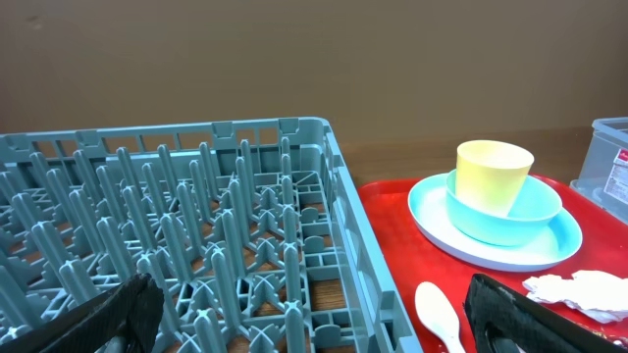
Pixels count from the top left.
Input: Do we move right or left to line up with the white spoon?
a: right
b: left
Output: a
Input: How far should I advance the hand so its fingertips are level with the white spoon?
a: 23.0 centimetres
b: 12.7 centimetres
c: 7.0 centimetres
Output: b
